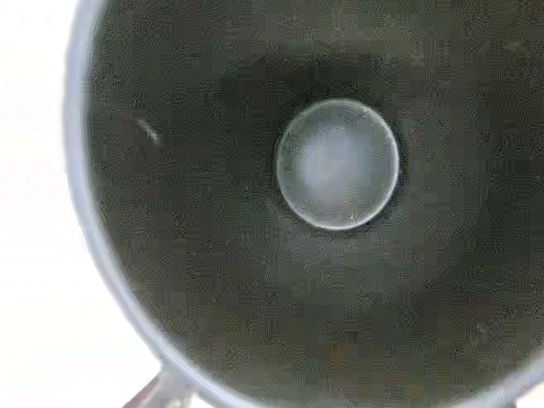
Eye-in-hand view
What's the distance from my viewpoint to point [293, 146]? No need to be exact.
0.14 m.
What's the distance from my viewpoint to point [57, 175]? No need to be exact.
0.18 m.
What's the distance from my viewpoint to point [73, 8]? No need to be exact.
0.16 m.
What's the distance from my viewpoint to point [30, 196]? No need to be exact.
0.18 m.
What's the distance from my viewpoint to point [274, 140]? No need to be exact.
0.13 m.
